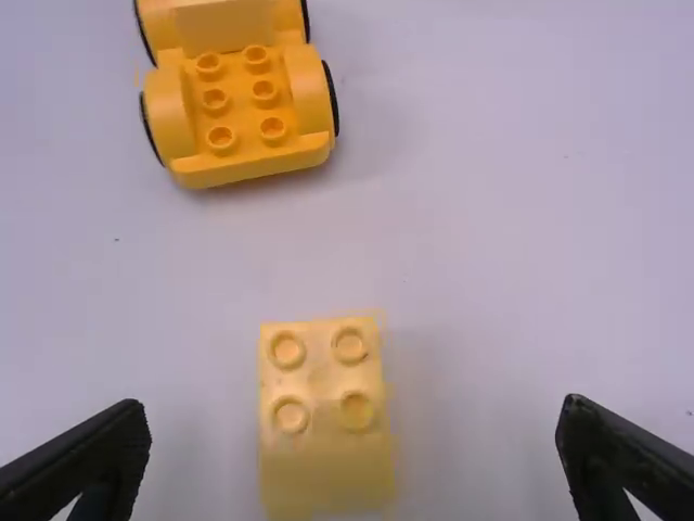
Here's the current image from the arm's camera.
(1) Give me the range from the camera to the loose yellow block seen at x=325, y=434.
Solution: 101 mm
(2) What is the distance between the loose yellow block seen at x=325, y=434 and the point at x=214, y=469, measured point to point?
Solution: 39 mm
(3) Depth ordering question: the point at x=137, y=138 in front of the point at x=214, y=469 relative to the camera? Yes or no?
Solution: no
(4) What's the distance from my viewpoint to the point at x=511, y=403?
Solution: 125 mm
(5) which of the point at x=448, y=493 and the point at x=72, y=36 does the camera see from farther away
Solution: the point at x=72, y=36
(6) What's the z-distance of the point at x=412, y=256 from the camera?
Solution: 142 mm
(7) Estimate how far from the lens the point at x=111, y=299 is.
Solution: 135 mm
